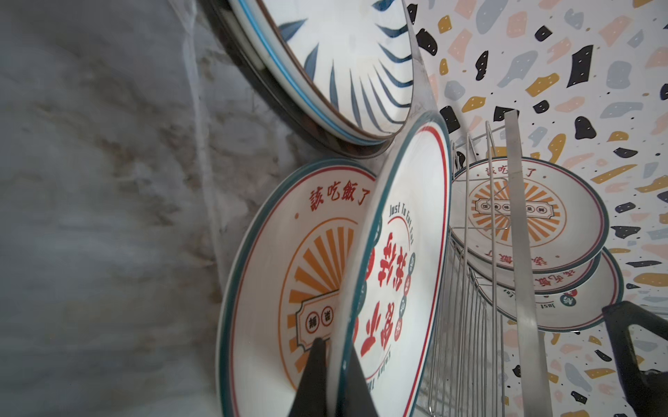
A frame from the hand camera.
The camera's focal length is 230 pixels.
pixel 345,205 range from camera ... 18.0 centimetres
measured depth of pixel 302,114 ... 13.5 centimetres
closer: pixel 327,217 or pixel 118,117 ... pixel 118,117
pixel 301,48 camera depth ... 13.6 centimetres
pixel 260,182 ↔ pixel 118,117 distance ... 6.5 centimetres
pixel 260,182 distance from lens ... 14.0 centimetres
pixel 312,301 depth value ... 15.3 centimetres
